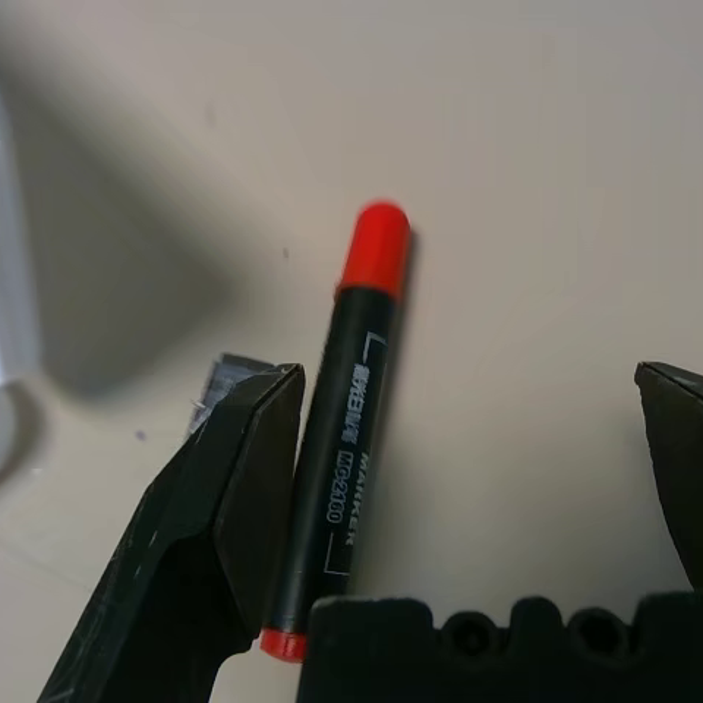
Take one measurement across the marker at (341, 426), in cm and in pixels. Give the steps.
Actual size ~ 12.0 cm
Opposite edges: (294, 660), (387, 204)
Size in the image = sqrt((387 - 294)**2 + (660 - 204)**2) = 465 px
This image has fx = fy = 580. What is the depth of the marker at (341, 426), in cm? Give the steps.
Distance from the camera = focal length * actual size / size in the image = 580 * 12.0 / 465 = 15.0 cm
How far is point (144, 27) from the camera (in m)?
0.212
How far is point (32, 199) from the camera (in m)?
0.181
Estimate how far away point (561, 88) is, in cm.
21.6
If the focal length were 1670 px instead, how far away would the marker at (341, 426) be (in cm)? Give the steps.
Distance from the camera = focal length * actual size / size in the image = 1670 * 12.0 / 465 = 43.1 cm
